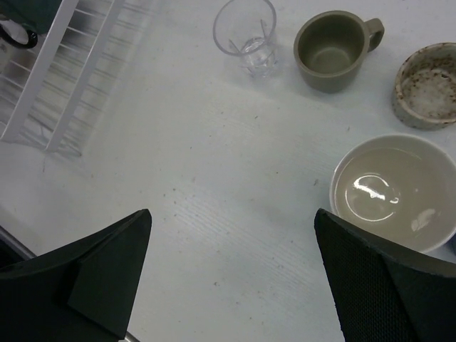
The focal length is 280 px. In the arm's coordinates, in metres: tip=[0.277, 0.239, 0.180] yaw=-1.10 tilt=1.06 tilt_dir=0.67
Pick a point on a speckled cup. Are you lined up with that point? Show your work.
Speckled cup: at (425, 85)
Spot straight below the gripper: (282, 213)
Gap right in the picture ≈ 0.142 m
Gap up in the picture ≈ 0.121 m
Picture right, in the arm's axes = (cos(yaw), sin(yaw)) = (cos(-1.10), sin(-1.10)) = (0.454, -0.891)
Picture up, in the arm's axes = (-sin(yaw), cos(yaw)) = (0.891, 0.454)
Move = gap right × picture right + gap up × picture up = 0.142 × (0.454, -0.891) + 0.121 × (0.891, 0.454) = (0.172, -0.072) m
Goal = tip + move = (0.277, 0.239) + (0.172, -0.072) = (0.449, 0.167) m
Distance to move = √(0.172² + (-0.072)²) = 0.186 m
Lined up (within 0.02 m)? 0.186 ≥ 0.02, so no
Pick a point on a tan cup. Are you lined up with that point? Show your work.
Tan cup: at (333, 43)
Spot straight below the gripper: (282, 213)
Gap right in the picture ≈ 0.061 m
Gap up in the picture ≈ 0.177 m
Picture right, in the arm's axes = (cos(yaw), sin(yaw)) = (cos(-1.10), sin(-1.10)) = (0.454, -0.891)
Picture up, in the arm's axes = (-sin(yaw), cos(yaw)) = (0.891, 0.454)
Move = gap right × picture right + gap up × picture up = 0.061 × (0.454, -0.891) + 0.177 × (0.891, 0.454) = (0.185, 0.026) m
Goal = tip + move = (0.277, 0.239) + (0.185, 0.026) = (0.462, 0.265) m
Distance to move = √(0.185² + 0.026²) = 0.187 m
Lined up (within 0.02 m)? 0.187 ≥ 0.02, so no
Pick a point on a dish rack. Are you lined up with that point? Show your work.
Dish rack: at (45, 108)
Spot straight below the gripper: (282, 213)
Gap right in the picture ≈ -0.367 m
Gap up in the picture ≈ 0.165 m
Picture right, in the arm's axes = (cos(yaw), sin(yaw)) = (cos(-1.10), sin(-1.10)) = (0.454, -0.891)
Picture up, in the arm's axes = (-sin(yaw), cos(yaw)) = (0.891, 0.454)
Move = gap right × picture right + gap up × picture up = -0.367 × (0.454, -0.891) + 0.165 × (0.891, 0.454) = (-0.020, 0.402) m
Goal = tip + move = (0.277, 0.239) + (-0.020, 0.402) = (0.257, 0.641) m
Distance to move = √((-0.020)² + 0.402²) = 0.402 m
Lined up (within 0.02 m)? 0.402 ≥ 0.02, so no
